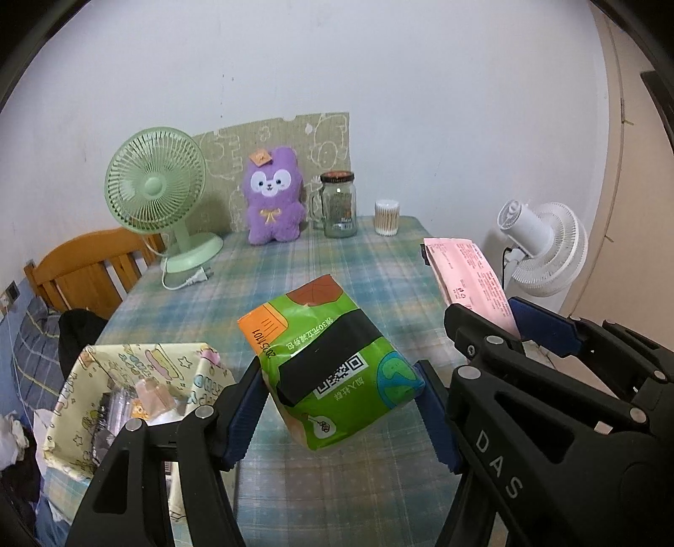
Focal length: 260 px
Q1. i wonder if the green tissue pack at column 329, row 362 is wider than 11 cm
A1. no

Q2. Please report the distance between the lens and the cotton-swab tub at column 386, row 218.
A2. 54.2 cm

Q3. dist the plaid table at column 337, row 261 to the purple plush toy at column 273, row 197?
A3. 19.8 cm

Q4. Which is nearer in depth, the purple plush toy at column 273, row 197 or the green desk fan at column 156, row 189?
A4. the green desk fan

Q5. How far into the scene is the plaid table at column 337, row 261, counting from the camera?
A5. 48.6 cm

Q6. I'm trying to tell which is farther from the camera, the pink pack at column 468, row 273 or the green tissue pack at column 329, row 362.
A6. the pink pack

